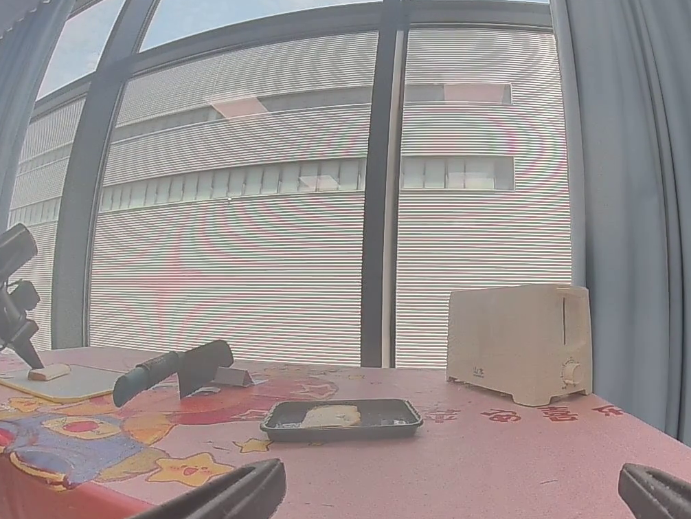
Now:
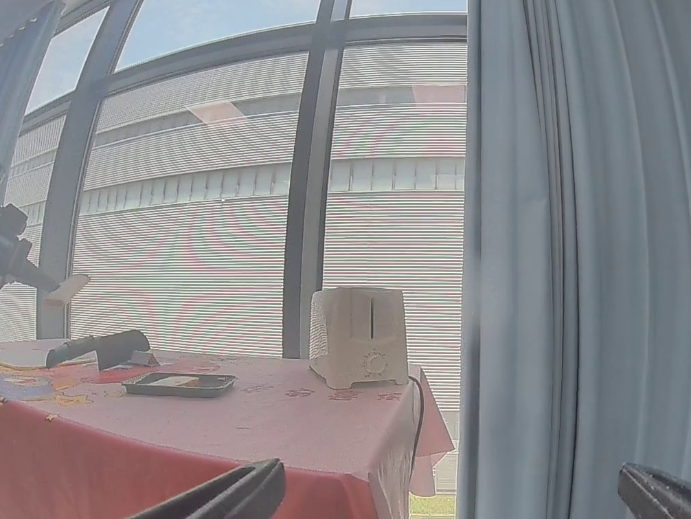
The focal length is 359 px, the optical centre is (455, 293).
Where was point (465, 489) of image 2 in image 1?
hidden
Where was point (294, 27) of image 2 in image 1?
[351, 7]
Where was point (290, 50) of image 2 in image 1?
[347, 31]
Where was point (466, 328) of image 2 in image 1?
hidden
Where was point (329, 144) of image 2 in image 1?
[400, 131]
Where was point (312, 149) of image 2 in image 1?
[385, 135]
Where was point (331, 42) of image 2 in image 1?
[399, 23]
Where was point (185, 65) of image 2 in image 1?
[223, 45]
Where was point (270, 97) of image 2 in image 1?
[327, 80]
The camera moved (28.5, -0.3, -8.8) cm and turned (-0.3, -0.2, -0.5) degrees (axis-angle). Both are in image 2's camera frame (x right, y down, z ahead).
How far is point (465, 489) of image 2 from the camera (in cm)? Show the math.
Match in image 1: hidden, so can't triangulate
Depth ≈ 94.1 cm
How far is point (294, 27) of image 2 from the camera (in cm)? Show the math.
Match in image 1: (351, 7)
Lens distortion: too large to triangulate
Depth ≈ 120.3 cm
